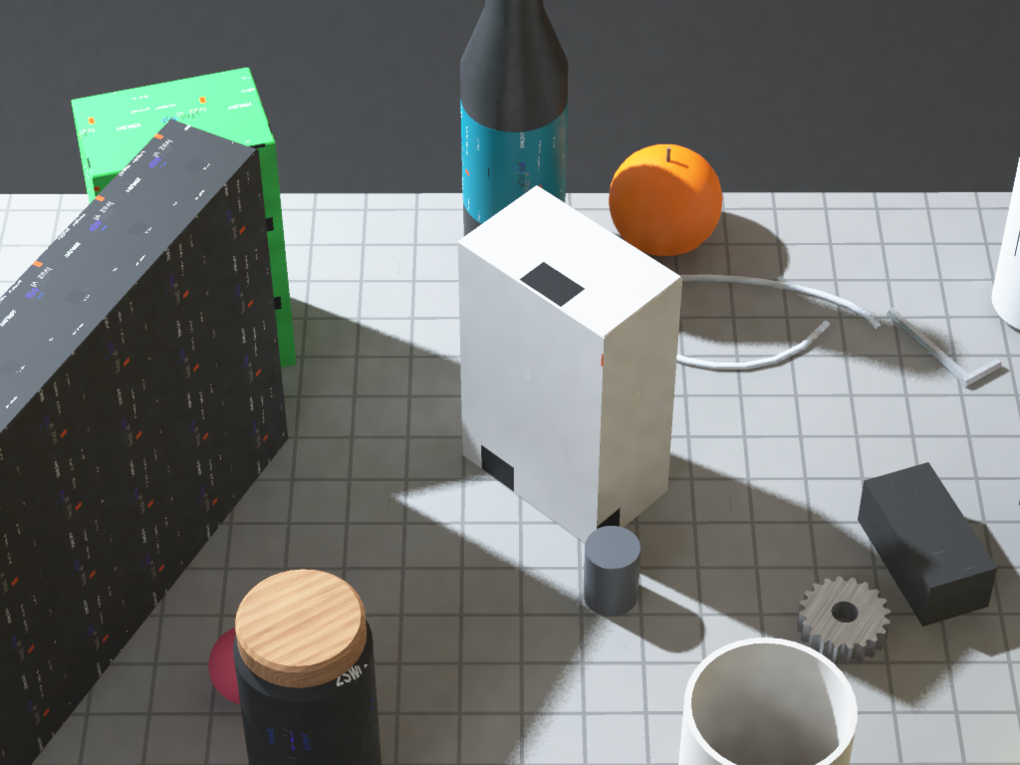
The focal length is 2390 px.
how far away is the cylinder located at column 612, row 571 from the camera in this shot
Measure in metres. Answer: 1.21
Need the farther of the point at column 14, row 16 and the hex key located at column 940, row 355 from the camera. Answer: point at column 14, row 16
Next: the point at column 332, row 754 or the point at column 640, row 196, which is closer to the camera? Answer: point at column 332, row 754
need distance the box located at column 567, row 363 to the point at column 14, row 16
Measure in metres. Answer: 1.57
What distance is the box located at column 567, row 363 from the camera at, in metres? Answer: 1.19
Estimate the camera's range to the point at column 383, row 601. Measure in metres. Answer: 1.24
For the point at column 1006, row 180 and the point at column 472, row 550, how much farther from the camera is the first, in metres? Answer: 1.14
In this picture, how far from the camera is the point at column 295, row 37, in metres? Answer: 2.57
